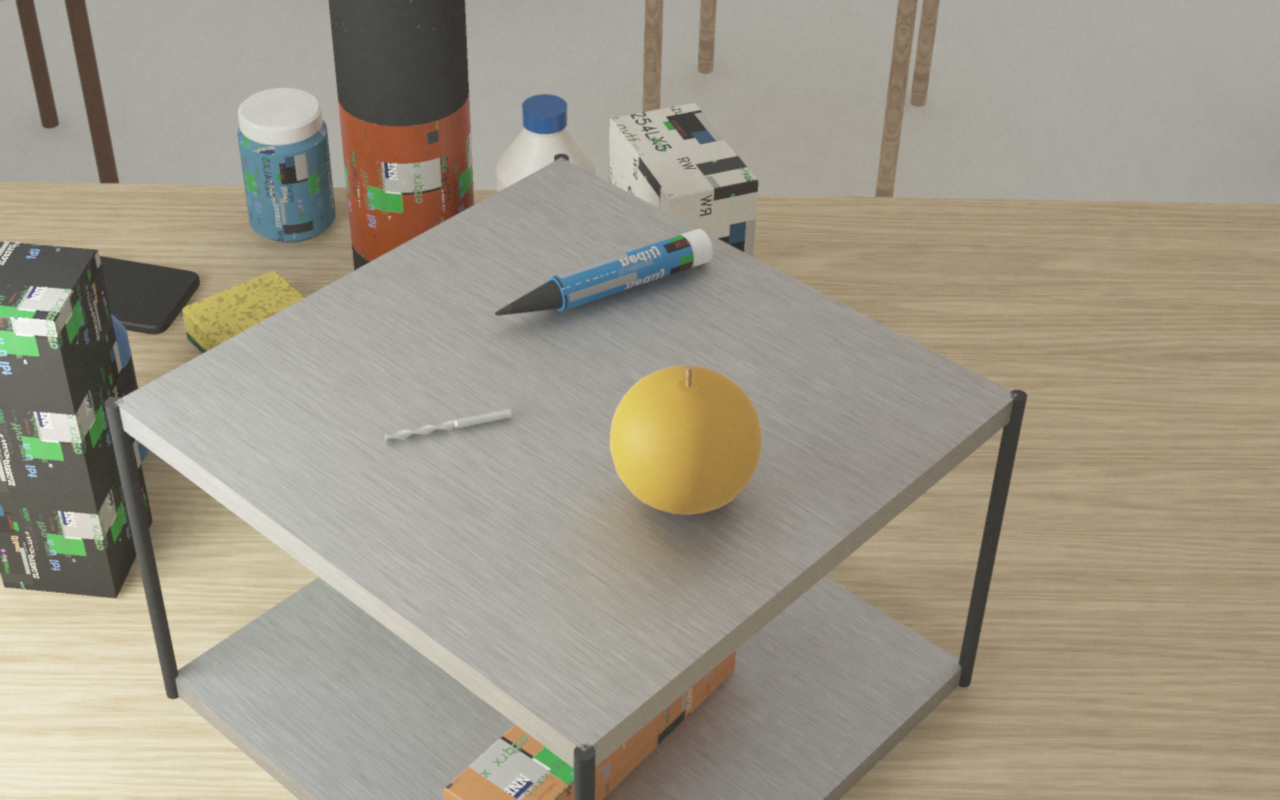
Input: Please determine whether the jar at column 286, row 165 is closer to the camera than the spot at pixel column 910, row 634.
Output: nope
Input: nearer the camera? the marker at column 616, row 274 or the spot at pixel column 760, row 246
Output: the marker at column 616, row 274
Input: How far are the box at column 60, row 426 and the jar at column 286, row 165 from each other?
Output: 374 mm
Input: What distance separates the box at column 60, row 426 from the camera?
Output: 1006 mm
Input: How do the spot at pixel column 877, row 55 and the spot at pixel column 501, row 655 compare, which is closer to the camera?
Output: the spot at pixel column 501, row 655
Input: I need to know: is the spot at pixel column 866, row 65 nearer the camera than the spot at pixel column 636, row 605 is?
Output: nope
